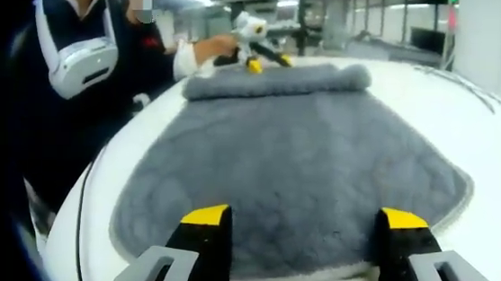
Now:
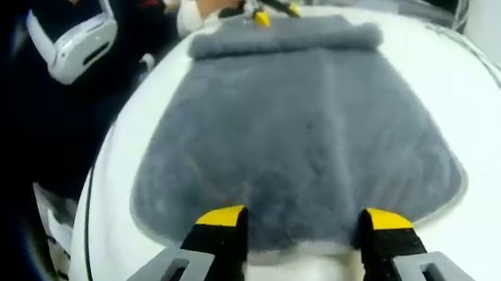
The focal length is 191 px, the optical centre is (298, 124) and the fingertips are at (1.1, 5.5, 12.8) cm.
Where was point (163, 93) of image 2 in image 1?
[154, 128]
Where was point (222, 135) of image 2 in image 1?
[213, 167]
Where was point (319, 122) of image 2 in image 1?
[314, 156]
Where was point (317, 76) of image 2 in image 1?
[308, 115]
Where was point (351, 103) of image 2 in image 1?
[343, 137]
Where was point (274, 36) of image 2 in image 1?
[266, 81]
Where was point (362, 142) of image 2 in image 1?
[359, 168]
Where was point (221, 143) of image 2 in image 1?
[212, 174]
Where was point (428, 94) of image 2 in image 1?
[423, 124]
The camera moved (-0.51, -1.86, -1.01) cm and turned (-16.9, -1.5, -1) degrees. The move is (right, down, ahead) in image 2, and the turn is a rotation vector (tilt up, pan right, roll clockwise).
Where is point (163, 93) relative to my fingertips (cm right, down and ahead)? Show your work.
Same point in image 1: (154, 128)
Lens distortion: too large to triangulate
Estimated depth: about 23.1 cm
Right of the camera: about -20.2 cm
Down from the camera: about -4.6 cm
Offset = (right, down, depth) - fingertips = (-20.2, -4.6, 23.1) - (1.1, 5.5, 12.8) = (-21.3, -10.1, 10.3) cm
Between the fingers? no
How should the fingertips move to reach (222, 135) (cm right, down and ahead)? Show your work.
Same point in image 1: (213, 167)
Lens distortion: too large to triangulate
Estimated depth: about 16.4 cm
Right of the camera: about -6.9 cm
Down from the camera: about 1.0 cm
Offset = (right, down, depth) - fingertips = (-6.9, 1.0, 16.4) - (1.1, 5.5, 12.8) = (-8.0, -4.5, 3.6) cm
Between the fingers? no
